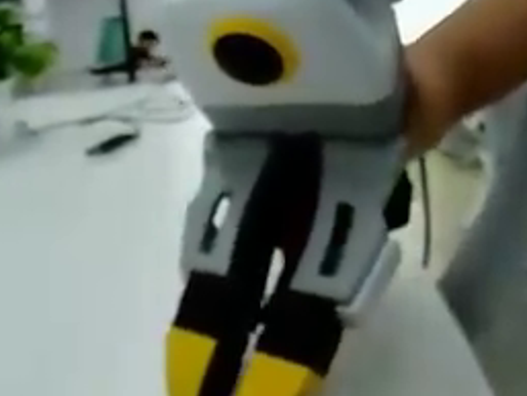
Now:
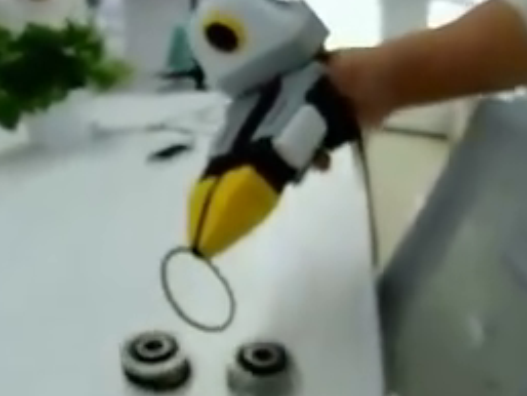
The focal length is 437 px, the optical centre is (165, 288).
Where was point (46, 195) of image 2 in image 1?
out of view
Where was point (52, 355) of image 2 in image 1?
out of view
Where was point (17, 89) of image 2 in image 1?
out of view
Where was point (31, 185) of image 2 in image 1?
out of view
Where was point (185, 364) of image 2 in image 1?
out of view
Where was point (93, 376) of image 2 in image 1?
out of view
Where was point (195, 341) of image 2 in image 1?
out of view
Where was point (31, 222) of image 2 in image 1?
out of view
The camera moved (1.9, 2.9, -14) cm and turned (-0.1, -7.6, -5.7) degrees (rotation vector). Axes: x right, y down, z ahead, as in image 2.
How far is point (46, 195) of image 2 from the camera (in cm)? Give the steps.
Same point in image 1: out of view, so can't triangulate
Estimated depth ≈ 61.5 cm
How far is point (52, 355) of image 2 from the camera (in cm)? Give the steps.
Same point in image 1: out of view, so can't triangulate
Estimated depth ≈ 29.2 cm
